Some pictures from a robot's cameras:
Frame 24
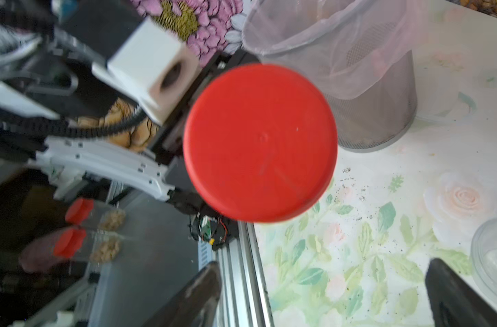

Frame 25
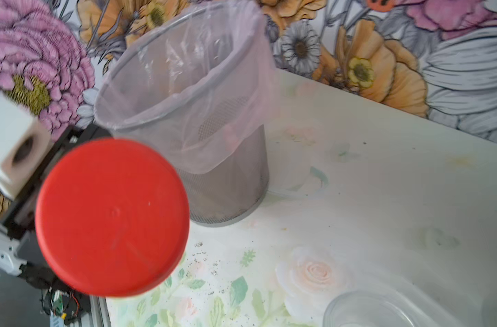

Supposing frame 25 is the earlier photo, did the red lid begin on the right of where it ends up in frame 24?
No
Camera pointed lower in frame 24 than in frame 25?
Yes
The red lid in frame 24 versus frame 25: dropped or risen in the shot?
Risen
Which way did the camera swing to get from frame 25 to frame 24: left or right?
Left
